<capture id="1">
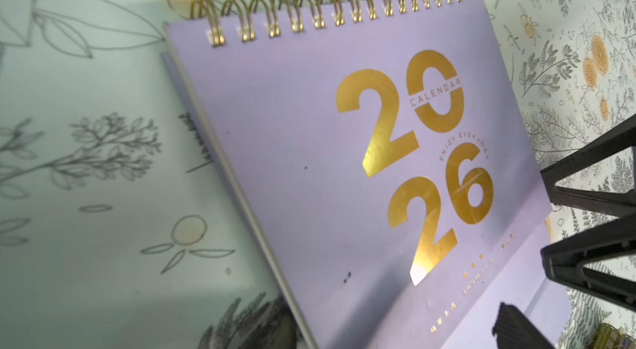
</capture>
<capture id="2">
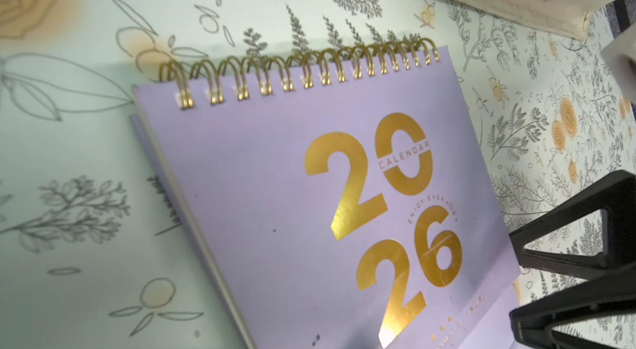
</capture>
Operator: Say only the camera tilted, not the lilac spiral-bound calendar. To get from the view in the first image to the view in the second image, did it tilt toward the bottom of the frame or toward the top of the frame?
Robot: toward the top of the frame
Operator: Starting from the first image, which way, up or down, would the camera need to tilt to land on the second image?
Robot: up
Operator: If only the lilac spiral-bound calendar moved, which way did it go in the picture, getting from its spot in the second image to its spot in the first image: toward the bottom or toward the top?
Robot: toward the top
